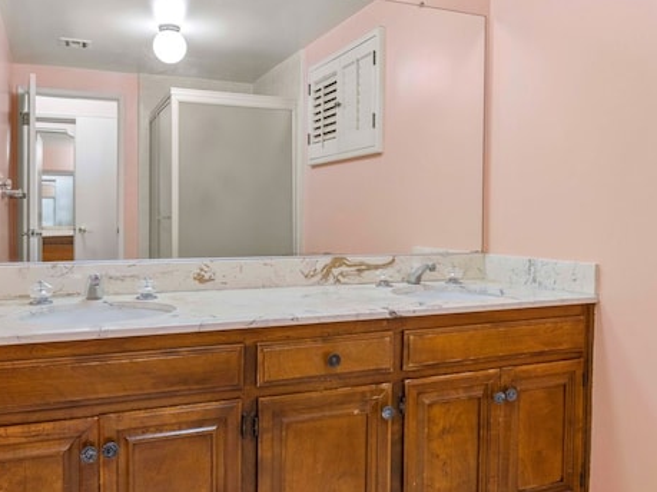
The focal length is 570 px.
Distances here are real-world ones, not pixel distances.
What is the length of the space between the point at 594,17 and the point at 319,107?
0.99 meters

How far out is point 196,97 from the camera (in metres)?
2.01

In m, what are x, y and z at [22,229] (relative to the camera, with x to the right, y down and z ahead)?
(-0.99, -0.05, 1.79)

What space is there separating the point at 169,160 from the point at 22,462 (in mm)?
1078

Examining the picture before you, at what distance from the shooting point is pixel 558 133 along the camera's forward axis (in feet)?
6.85

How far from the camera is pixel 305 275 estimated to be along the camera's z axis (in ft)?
7.09

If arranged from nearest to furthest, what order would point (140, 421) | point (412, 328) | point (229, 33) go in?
point (140, 421) < point (412, 328) < point (229, 33)

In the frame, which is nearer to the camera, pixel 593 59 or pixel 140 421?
pixel 140 421

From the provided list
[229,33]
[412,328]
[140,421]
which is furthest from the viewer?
[229,33]

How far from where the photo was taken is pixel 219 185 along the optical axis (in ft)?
6.75

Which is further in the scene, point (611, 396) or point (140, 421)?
point (611, 396)

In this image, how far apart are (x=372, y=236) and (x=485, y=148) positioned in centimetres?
63

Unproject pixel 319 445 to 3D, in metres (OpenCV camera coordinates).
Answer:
(-0.03, 0.56, 1.58)

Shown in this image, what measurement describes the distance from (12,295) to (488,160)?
6.15 ft

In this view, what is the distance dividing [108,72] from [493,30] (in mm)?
1560

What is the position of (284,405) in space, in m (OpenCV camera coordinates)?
(-0.12, 0.43, 1.52)

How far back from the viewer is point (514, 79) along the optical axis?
90.2 inches

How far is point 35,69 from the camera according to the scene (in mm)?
1793

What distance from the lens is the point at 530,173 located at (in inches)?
87.5

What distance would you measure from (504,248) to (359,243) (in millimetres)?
604

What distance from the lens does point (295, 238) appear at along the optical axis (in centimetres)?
217

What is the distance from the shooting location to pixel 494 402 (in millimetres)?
1828
